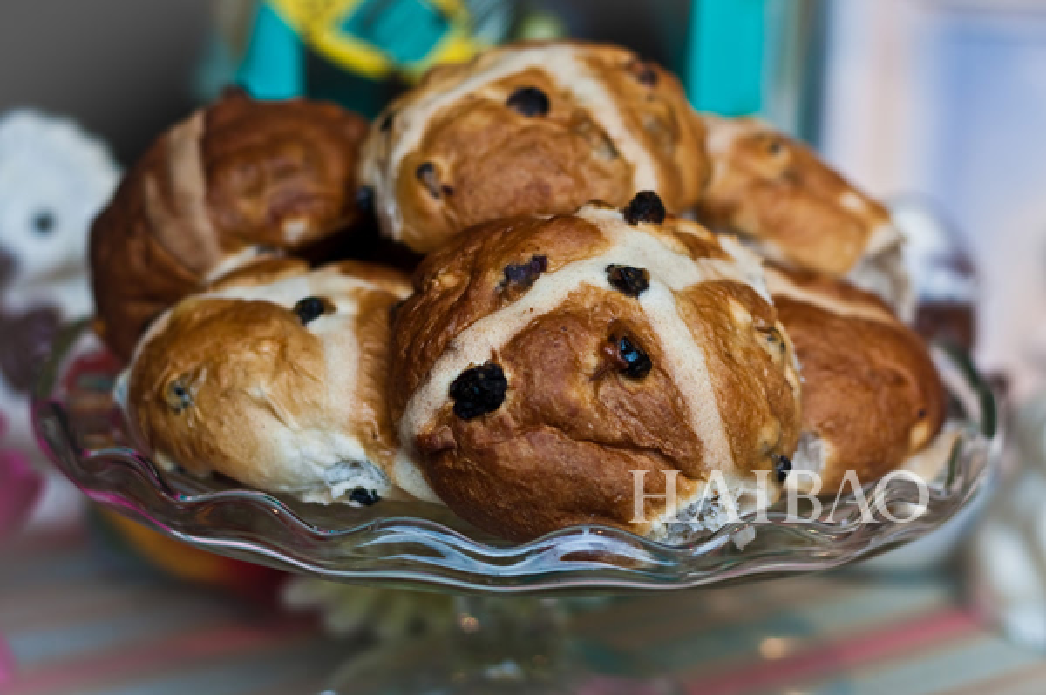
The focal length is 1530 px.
Check whether the distance from the camera to the stack of buns @ (511, 300) is below 83 cm. Write 1 for yes and 0 for no.
Answer: 1
nearer the camera? the scalloped glass plate rim @ (529, 560) or the spot at pixel (548, 195)
Answer: scalloped glass plate rim @ (529, 560)
The spot at pixel (743, 469) — depth? In cm, please. No need to be exact.
Answer: 33
